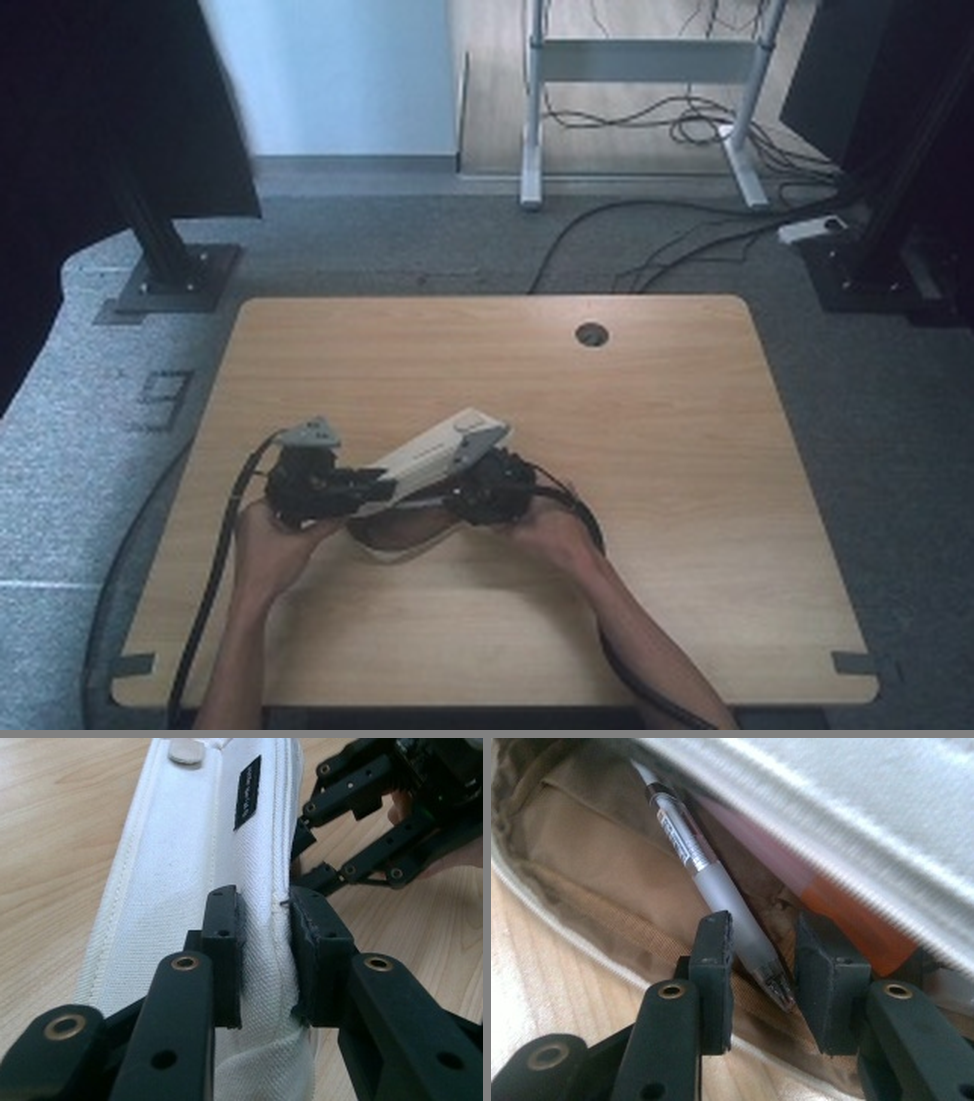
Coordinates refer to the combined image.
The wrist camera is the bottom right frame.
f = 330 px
How much larger is the depth of pixel 680,888 than that of the orange pen located at 845,915 (centimeters)?
About 3.0cm further away.
I need to know if pixel 669,791 is closer than 7cm to the camera.
No.
Distance, the orange pen located at 845,915 to pixel 808,919 (centimeters)?
About 1.6cm.
What distance separates pixel 734,1044 from the camera (centimeters)?
Depth: 11.2cm.
Measure how much further back pixel 585,994 is relative to pixel 808,919. [centimeters]
Pixel 585,994 is farther by 2.5cm.
